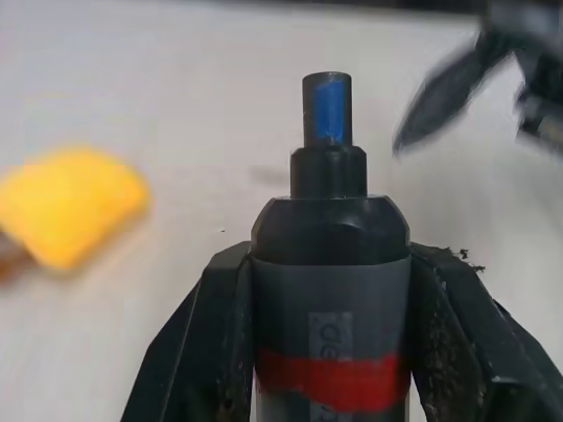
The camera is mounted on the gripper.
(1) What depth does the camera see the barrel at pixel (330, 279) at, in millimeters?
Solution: 74mm
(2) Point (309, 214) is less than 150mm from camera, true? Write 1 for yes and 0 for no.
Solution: 1
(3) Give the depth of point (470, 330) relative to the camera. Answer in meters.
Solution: 0.061m
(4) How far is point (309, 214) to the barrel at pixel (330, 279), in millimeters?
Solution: 13mm
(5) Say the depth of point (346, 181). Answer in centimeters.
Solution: 8.1cm
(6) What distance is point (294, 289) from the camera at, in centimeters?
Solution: 7.7cm
